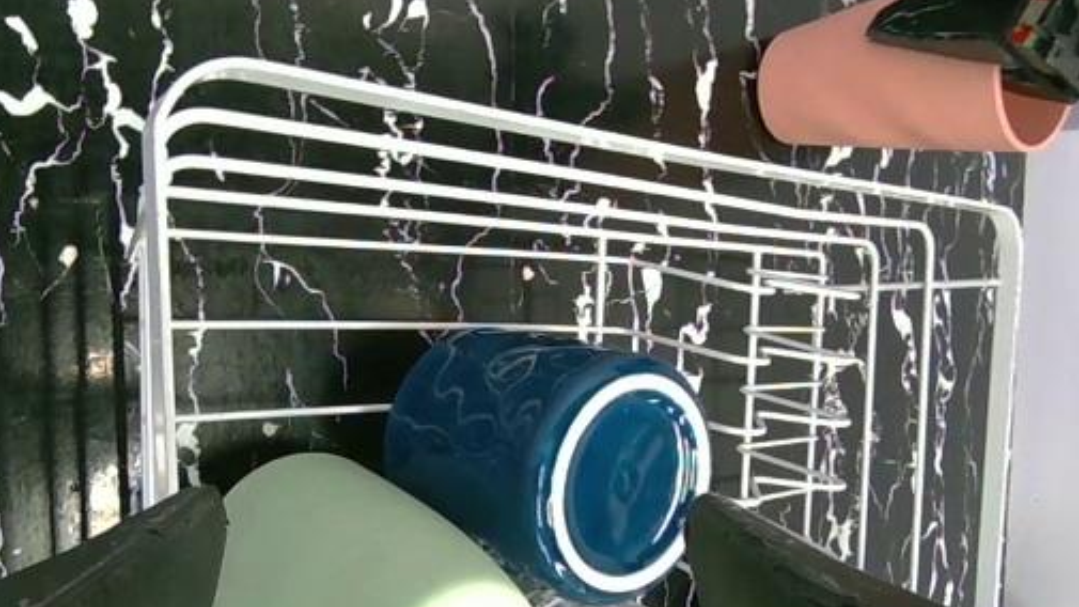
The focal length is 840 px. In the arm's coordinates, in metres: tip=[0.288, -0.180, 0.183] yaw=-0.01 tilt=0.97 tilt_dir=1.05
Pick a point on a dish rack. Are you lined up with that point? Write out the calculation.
Dish rack: pixel (334, 221)
Where the gripper would land if it went straight down: (176, 427)
Offset right in the picture ≈ 0.060 m
Offset up in the picture ≈ 0.077 m
Picture right, in the arm's axes = (cos(yaw), sin(yaw)) = (cos(-0.01), sin(-0.01)) = (1.000, -0.010)
Picture up, in the arm's axes = (-sin(yaw), cos(yaw)) = (0.010, 1.000)
Move = offset right × picture right + offset up × picture up = 0.060 × (1.000, -0.010) + 0.077 × (0.010, 1.000) = (0.061, 0.076) m
Goal = tip + move = (0.288, -0.180) + (0.061, 0.076) = (0.349, -0.104) m
Distance to move = √(0.061² + 0.076²) = 0.097 m
Lined up (within 0.02 m)? 0.097 ≥ 0.02, so no
